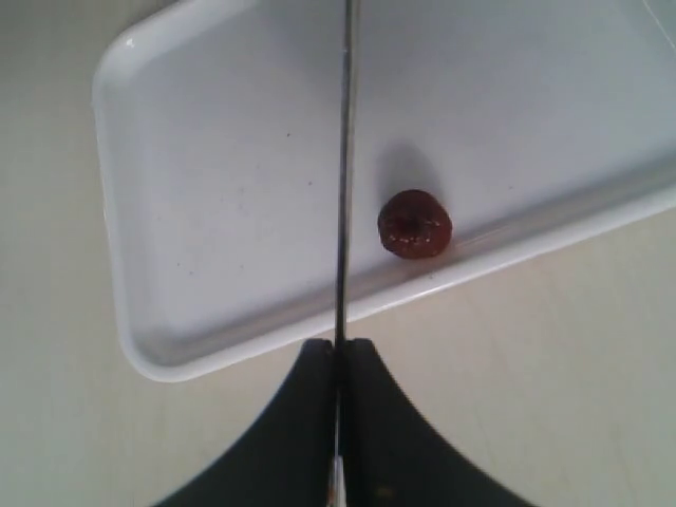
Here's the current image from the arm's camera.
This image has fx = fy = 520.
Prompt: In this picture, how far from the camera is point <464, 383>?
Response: It's 18 centimeters away.

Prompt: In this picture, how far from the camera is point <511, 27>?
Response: It's 22 centimeters away.

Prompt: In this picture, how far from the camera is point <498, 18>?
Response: It's 22 centimeters away.

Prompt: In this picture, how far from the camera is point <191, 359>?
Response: It's 22 centimeters away.

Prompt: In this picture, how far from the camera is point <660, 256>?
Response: It's 18 centimeters away.

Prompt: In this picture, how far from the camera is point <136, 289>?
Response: It's 24 centimeters away.

